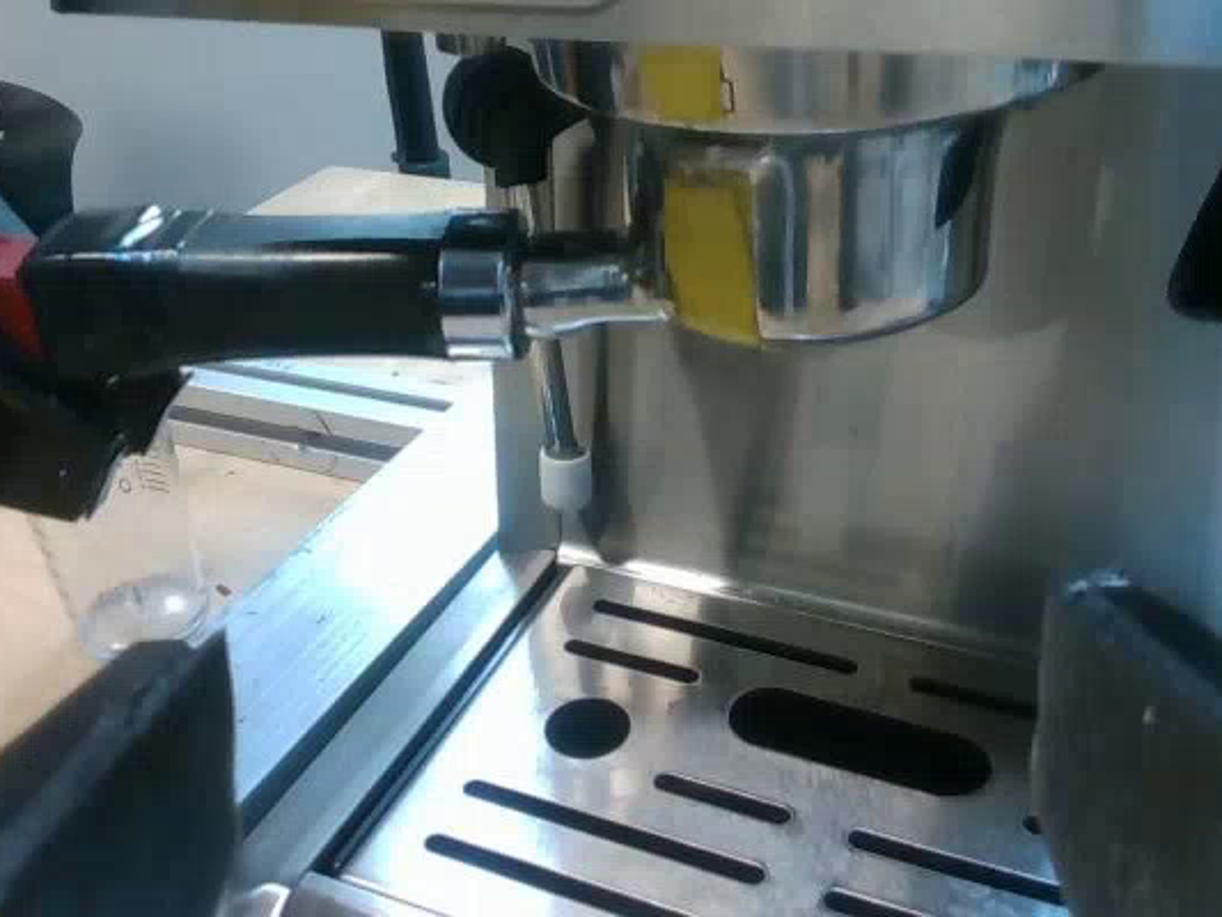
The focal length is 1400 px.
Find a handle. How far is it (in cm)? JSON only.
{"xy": [141, 292], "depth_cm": 23.4}
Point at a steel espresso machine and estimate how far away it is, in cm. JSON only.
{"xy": [895, 262], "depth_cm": 20.7}
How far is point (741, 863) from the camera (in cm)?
27.2
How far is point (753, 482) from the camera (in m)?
0.333
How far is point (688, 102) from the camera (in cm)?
18.9
